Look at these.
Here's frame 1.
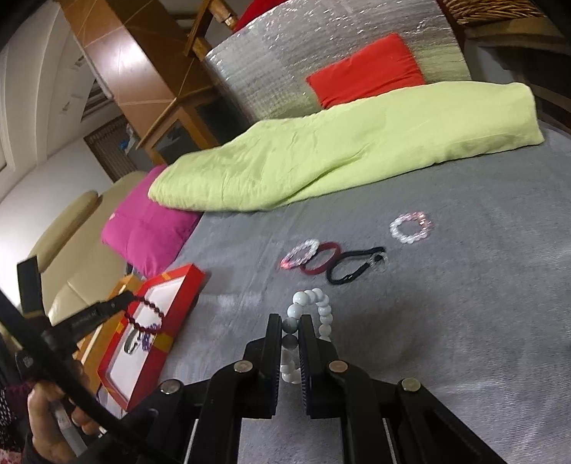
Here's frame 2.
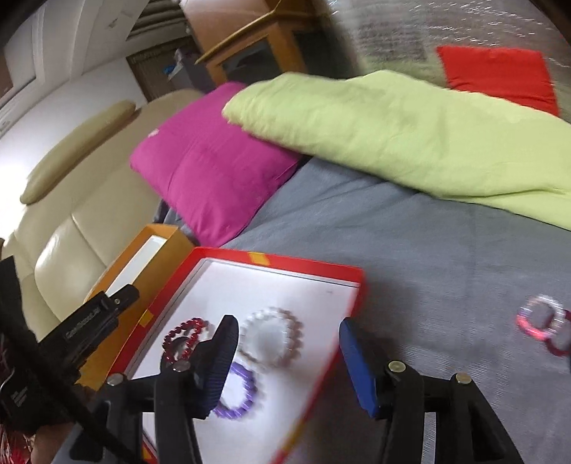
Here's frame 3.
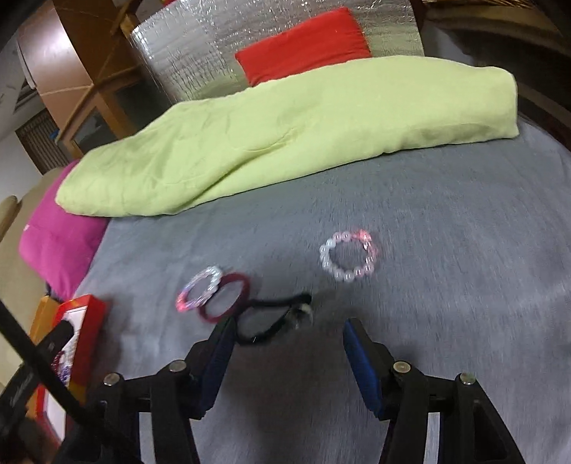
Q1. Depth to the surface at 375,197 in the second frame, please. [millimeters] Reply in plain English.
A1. Somewhere near 310 mm.

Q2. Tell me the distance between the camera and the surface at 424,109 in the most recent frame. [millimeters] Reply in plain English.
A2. 207 mm, roughly.

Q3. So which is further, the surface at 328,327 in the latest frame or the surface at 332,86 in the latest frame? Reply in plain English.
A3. It would be the surface at 332,86 in the latest frame.

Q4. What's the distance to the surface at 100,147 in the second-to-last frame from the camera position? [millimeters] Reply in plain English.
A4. 543 mm or so.

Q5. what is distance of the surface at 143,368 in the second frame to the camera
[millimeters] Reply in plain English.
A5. 232 mm.

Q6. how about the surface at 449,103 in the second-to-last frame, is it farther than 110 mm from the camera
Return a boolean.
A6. true

